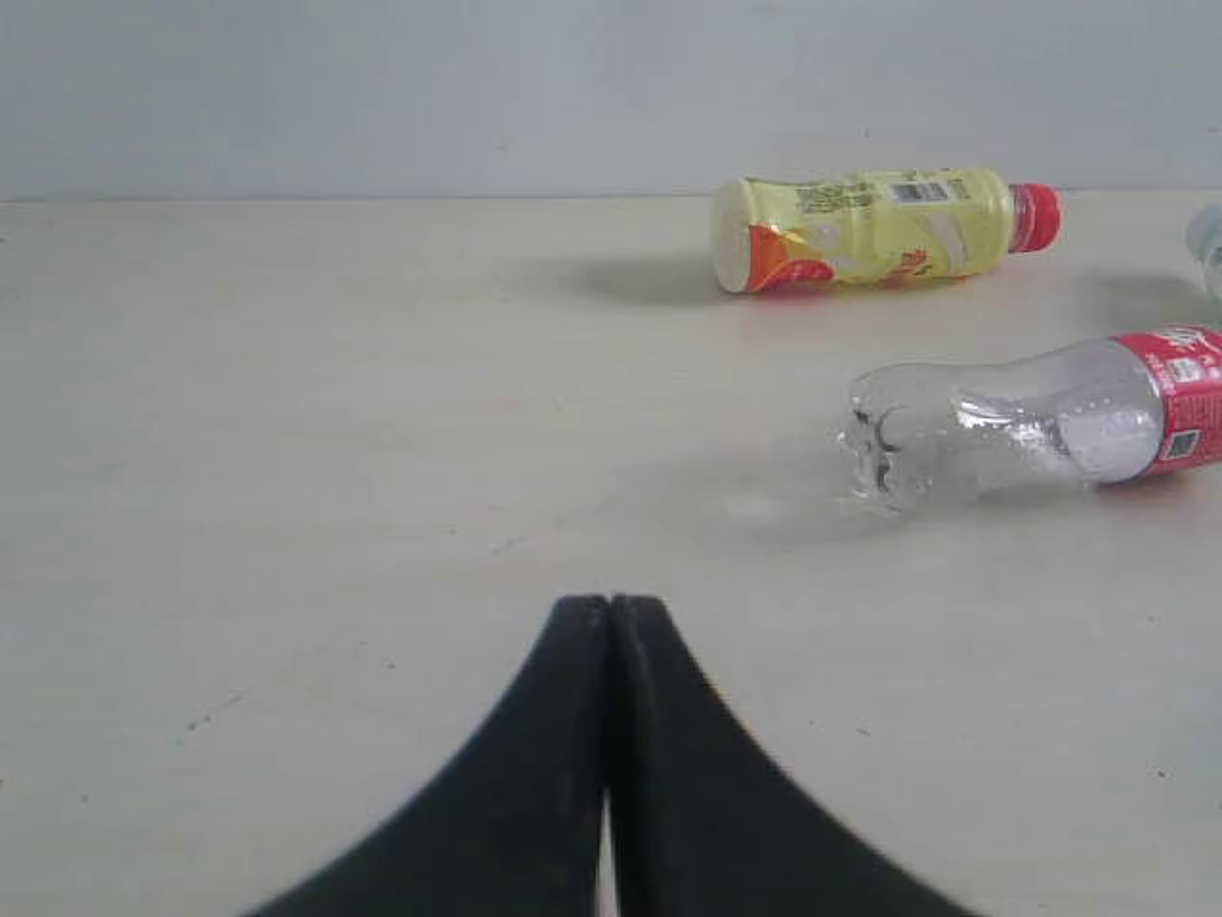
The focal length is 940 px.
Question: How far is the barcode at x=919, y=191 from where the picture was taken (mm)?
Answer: Maybe 524 mm.

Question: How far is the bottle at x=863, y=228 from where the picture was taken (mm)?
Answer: Maybe 519 mm.

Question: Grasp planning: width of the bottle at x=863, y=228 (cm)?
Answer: That'd be about 6.1 cm.

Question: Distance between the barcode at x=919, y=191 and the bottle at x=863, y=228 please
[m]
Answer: Straight line: 0.038 m.

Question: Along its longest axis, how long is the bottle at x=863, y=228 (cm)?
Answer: Somewhere around 20.0 cm.

